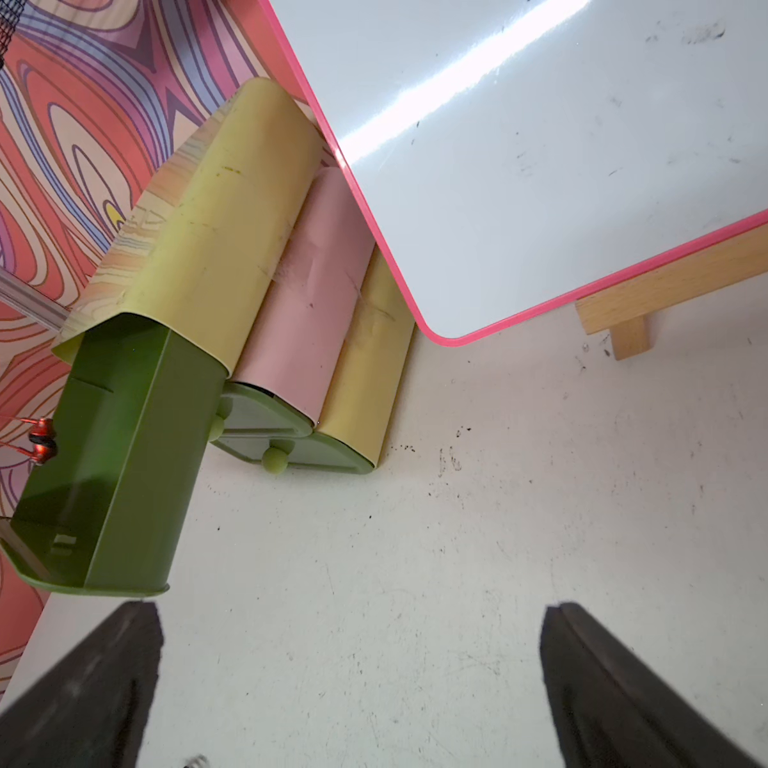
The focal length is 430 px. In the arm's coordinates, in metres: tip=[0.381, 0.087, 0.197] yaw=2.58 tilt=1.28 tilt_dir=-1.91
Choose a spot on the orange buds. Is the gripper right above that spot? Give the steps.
Orange buds: at (44, 441)
Spot straight below the gripper: (589, 725)
Offset right in the picture ≈ -0.319 m
Offset up in the picture ≈ 0.176 m
Picture right, in the arm's axes = (cos(yaw), sin(yaw)) = (cos(2.58), sin(2.58)) = (-0.846, 0.533)
Picture up, in the arm's axes = (-sin(yaw), cos(yaw)) = (-0.533, -0.846)
Move = offset right · picture right + offset up · picture up = -0.319 · (-0.846, 0.533) + 0.176 · (-0.533, -0.846) = (0.176, -0.319) m
Goal = tip + move = (0.381, 0.087) + (0.176, -0.319) = (0.557, -0.232) m
Length of the move = √(0.176² + (-0.319)²) = 0.364 m
Lined up (within 0.02 m)? 0.364 ≥ 0.02, so no
